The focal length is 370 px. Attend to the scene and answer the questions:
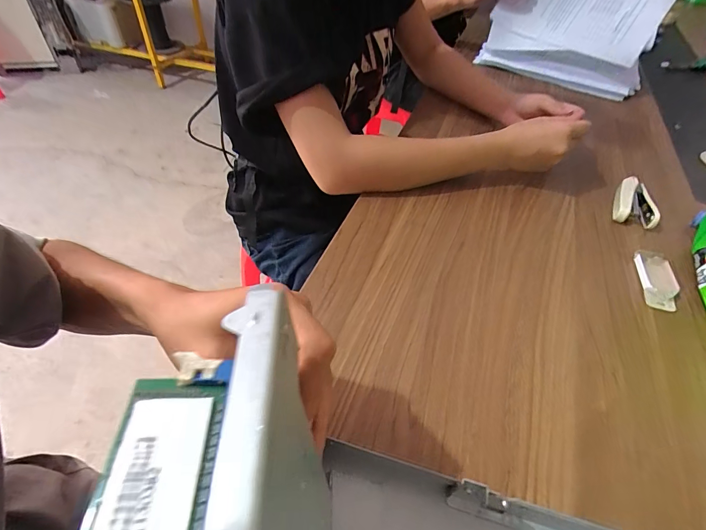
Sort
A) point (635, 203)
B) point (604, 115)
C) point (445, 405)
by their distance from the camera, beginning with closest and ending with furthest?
point (445, 405) < point (635, 203) < point (604, 115)

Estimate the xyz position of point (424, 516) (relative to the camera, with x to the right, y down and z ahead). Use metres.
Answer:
(0.047, 0.166, 0.244)

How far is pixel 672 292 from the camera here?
15.82 inches

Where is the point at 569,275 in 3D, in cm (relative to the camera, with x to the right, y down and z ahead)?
(23.9, 1.2, 42.1)

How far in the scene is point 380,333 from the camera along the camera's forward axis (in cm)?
35.2

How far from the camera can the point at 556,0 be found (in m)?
0.841

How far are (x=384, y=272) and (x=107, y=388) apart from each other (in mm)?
1062

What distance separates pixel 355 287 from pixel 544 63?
82.0 cm

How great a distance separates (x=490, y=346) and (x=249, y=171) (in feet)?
1.824

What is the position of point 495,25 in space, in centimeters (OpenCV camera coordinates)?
(32.6, -55.0, 88.6)

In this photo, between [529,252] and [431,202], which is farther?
[431,202]

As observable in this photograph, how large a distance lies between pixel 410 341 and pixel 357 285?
0.079 m

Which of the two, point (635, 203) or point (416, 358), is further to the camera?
point (635, 203)

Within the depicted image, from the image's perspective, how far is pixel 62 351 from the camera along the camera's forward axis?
113.8 centimetres

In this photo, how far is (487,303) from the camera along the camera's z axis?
38.6 centimetres

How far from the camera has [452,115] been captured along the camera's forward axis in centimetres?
70.0

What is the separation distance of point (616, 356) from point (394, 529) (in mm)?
262

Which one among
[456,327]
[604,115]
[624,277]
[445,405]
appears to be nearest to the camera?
[445,405]

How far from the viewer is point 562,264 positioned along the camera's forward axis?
1.420 ft

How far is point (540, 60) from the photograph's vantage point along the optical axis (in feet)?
2.897

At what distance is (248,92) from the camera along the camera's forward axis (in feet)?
1.565

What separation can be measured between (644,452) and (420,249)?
260mm
